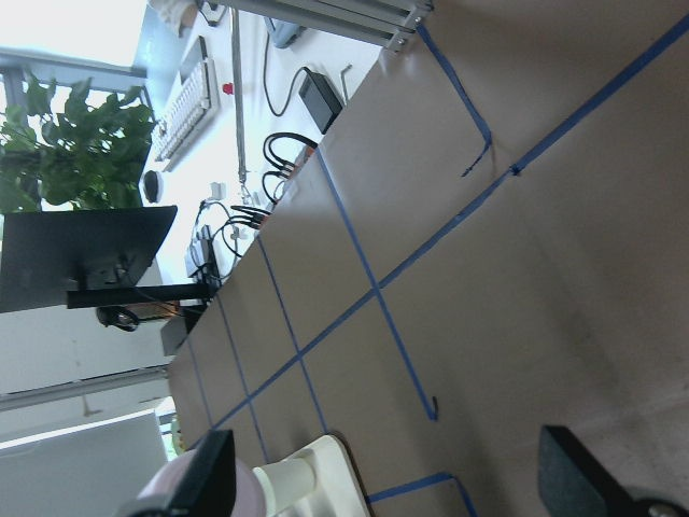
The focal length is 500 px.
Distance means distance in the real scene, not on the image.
How far is the spot at pixel (454, 204) from the spot at pixel (458, 83)?
12.8 centimetres
How far is the spot at pixel (280, 332) from the spot at pixel (243, 415)?
25.9 centimetres
How far is the spot at pixel (327, 311) from the spot at pixel (215, 465)?
63.6 centimetres
Is the spot at pixel (280, 332) more than 190 centimetres from where the picture was taken?
no
Farther one, the spot at pixel (327, 311) or the spot at pixel (243, 415)?
the spot at pixel (243, 415)
